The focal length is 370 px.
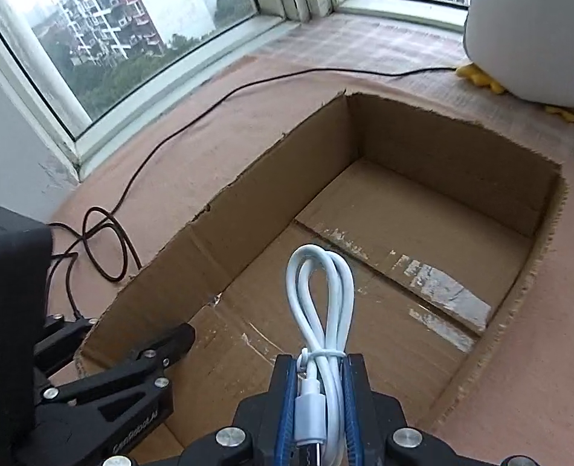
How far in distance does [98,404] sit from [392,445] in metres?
0.130

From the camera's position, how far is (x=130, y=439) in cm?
13.3

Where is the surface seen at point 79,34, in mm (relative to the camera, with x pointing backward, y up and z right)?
(-395, 273, -284)

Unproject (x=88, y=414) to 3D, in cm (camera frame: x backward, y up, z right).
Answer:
(-12.8, -7.4, -8.6)

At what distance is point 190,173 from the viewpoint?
1.178ft

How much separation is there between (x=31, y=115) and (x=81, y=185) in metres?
0.116

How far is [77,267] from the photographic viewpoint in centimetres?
33.2

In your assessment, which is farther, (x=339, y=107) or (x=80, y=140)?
(x=80, y=140)

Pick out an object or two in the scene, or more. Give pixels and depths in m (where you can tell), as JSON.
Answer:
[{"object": "coiled white USB cable", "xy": [323, 309]}, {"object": "box", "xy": [450, 153], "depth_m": 0.225}]

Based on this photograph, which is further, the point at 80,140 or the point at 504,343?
the point at 80,140

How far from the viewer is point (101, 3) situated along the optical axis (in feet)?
1.293

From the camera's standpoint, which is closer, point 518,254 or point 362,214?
point 518,254

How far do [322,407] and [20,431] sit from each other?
116mm

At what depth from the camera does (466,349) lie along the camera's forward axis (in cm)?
18.1

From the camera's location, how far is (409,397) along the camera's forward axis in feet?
0.577

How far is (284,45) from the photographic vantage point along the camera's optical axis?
49.9cm

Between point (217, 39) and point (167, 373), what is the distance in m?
0.496

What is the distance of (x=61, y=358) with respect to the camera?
0.605 ft
